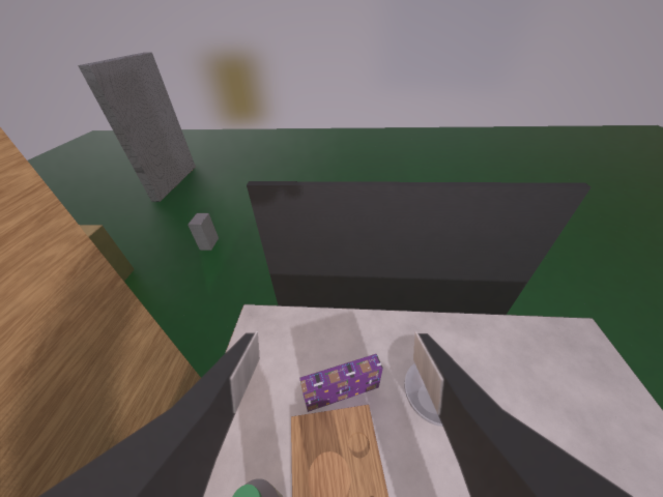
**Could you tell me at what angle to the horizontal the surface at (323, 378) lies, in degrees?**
0

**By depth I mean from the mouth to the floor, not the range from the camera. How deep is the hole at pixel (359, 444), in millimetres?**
5

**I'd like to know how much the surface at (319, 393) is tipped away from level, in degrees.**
89

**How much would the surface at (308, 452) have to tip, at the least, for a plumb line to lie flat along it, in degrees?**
90

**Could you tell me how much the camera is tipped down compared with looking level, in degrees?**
41

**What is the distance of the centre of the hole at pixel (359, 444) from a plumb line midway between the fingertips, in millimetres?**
49

